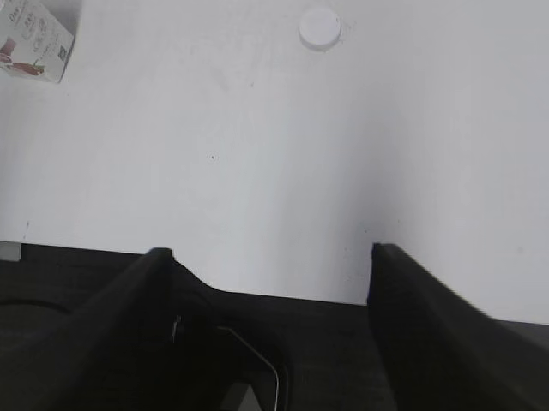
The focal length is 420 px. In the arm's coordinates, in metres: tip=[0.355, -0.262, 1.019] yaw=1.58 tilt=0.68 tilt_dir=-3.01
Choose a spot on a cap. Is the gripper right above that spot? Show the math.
Cap: pixel (320, 28)
Spot straight below the gripper: (294, 290)
Gap right in the image ≈ 0.030 m
Gap up in the image ≈ 0.242 m
Image right, in the arm's axes = (cos(yaw), sin(yaw)) = (cos(1.58), sin(1.58)) = (-0.009, 1.000)
Image up, in the arm's axes = (-sin(yaw), cos(yaw)) = (-1.000, -0.009)
Move = gap right × image right + gap up × image up = 0.030 × (-0.009, 1.000) + 0.242 × (-1.000, -0.009) = (-0.242, 0.028) m
New position = tip + move = (0.355, -0.262) + (-0.242, 0.028) = (0.113, -0.234) m
Length of the move = √((-0.242)² + 0.028²) = 0.244 m
Lined up (within 0.02 m)? 0.244 ≥ 0.02, so no
